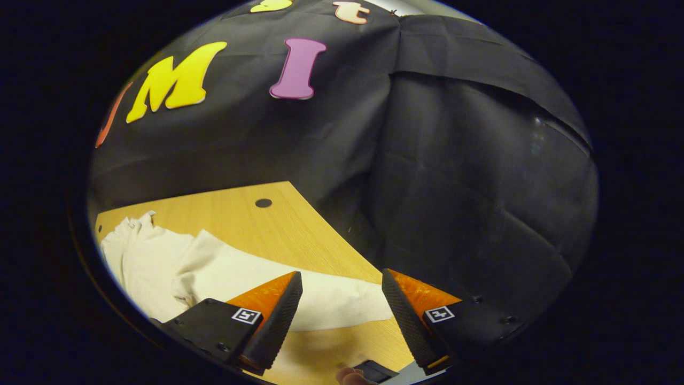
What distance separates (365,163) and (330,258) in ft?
1.739

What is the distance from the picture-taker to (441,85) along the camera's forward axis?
16.92 inches

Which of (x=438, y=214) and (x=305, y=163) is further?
(x=305, y=163)

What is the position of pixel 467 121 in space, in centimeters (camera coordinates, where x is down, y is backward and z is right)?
(-28.5, -40.2, 41.4)

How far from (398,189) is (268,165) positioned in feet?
1.620

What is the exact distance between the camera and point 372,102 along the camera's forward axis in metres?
0.617

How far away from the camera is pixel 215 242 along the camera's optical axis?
0.282m

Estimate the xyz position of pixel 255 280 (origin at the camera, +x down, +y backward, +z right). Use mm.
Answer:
(157, -227, -145)

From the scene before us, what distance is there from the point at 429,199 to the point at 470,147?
0.248 m

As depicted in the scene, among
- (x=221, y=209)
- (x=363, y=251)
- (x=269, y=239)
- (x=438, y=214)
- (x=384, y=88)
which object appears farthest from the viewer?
(x=363, y=251)

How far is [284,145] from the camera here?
1.827 feet

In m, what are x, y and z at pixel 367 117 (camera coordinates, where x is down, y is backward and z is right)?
(-0.374, -0.642, 0.105)

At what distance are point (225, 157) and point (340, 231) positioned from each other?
674mm

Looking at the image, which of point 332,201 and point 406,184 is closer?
point 406,184

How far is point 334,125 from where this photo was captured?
607 millimetres

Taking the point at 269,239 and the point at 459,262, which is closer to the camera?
the point at 269,239

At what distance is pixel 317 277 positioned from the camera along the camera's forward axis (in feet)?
0.840

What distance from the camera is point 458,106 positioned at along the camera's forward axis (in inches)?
16.18

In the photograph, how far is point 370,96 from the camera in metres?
0.602

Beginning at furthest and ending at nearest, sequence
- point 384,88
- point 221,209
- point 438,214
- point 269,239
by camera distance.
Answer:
point 384,88, point 438,214, point 221,209, point 269,239

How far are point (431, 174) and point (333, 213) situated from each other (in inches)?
18.51

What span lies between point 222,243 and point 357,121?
65.5 cm

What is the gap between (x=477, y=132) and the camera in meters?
0.387
